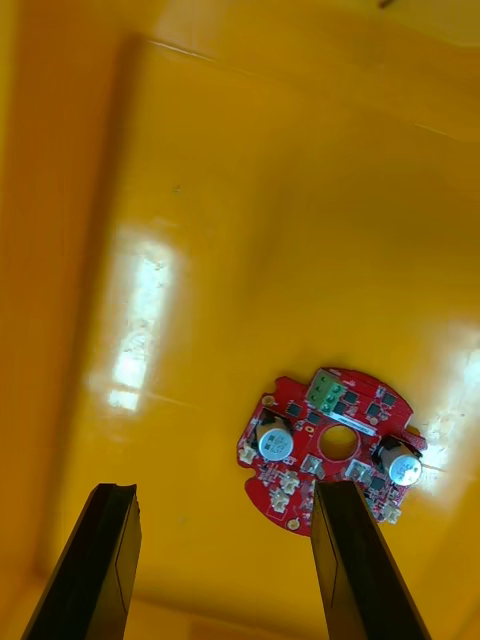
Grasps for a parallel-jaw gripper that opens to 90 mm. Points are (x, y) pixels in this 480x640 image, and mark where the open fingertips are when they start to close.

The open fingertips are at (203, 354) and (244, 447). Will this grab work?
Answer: No

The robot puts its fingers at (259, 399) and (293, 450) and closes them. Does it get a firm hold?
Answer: Yes

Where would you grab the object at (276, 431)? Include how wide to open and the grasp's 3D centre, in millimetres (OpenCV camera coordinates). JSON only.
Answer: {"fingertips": [[250, 410], [296, 445]], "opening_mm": 30, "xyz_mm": [21, 56, 189]}

